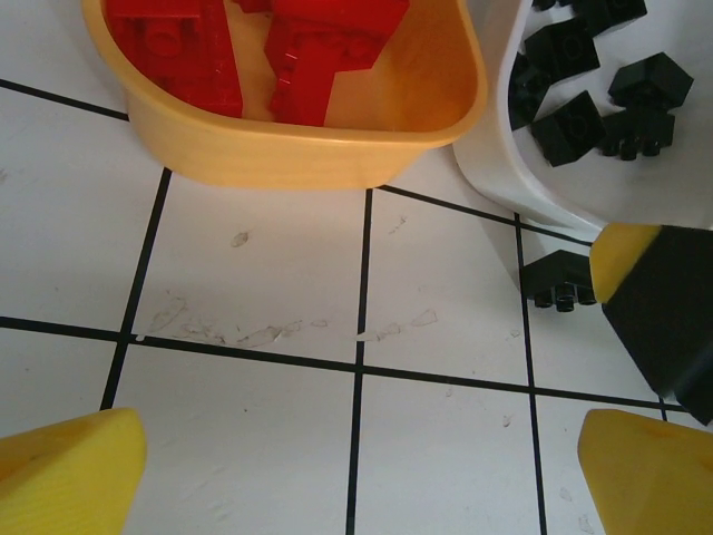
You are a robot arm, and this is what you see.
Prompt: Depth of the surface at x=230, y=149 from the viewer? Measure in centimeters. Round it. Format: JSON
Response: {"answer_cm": 16}

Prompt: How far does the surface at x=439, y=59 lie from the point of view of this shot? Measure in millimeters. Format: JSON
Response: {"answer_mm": 225}

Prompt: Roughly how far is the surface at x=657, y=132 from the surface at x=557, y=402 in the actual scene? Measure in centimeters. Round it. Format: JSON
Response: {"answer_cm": 19}

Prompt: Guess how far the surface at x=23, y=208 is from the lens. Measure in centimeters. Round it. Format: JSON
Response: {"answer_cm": 17}

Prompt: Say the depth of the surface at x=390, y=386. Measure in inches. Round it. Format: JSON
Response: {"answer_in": 8}

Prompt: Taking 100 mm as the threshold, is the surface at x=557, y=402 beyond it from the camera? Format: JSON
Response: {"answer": true}

